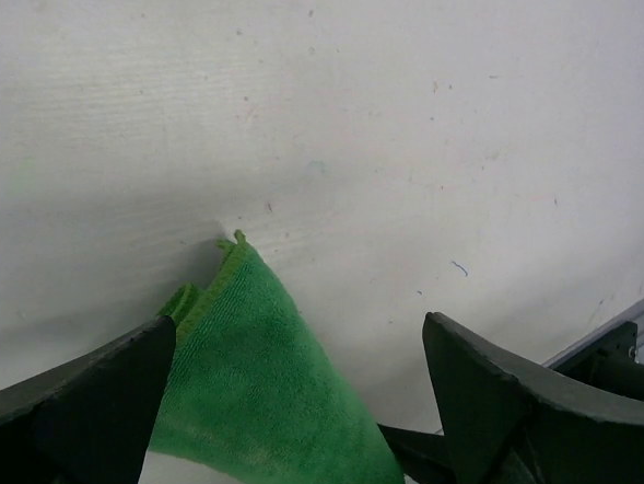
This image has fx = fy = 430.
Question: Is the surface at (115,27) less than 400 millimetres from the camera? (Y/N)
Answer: Y

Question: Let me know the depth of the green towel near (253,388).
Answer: 177 millimetres

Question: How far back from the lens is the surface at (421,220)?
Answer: 298 millimetres

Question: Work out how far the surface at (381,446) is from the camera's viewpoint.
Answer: 218 millimetres

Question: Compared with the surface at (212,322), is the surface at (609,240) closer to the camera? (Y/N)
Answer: N

